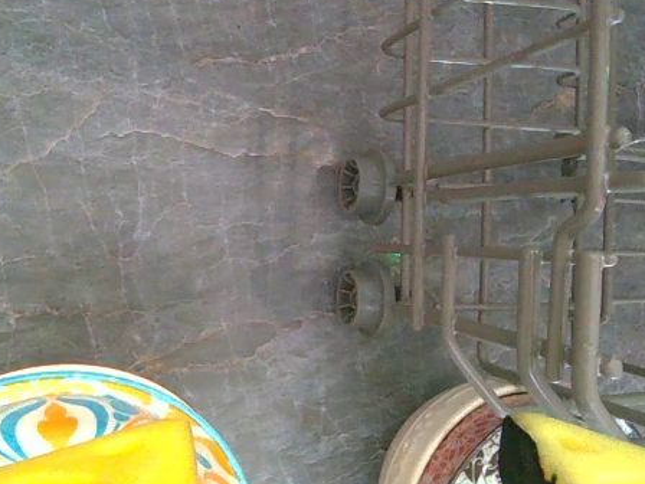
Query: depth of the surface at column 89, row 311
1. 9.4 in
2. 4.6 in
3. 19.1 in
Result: 1. 9.4 in
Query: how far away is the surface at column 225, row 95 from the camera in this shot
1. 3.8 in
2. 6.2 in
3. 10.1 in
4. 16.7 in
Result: 3. 10.1 in
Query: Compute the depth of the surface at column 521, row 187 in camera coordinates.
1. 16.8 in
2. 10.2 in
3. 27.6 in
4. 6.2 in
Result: 4. 6.2 in
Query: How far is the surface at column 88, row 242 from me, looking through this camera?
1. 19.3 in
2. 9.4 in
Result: 2. 9.4 in
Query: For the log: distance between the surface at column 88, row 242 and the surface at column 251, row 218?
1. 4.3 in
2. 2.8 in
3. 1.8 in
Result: 2. 2.8 in
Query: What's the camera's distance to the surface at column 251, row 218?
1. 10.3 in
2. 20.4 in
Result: 1. 10.3 in
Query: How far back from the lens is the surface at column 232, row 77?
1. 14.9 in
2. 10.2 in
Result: 2. 10.2 in
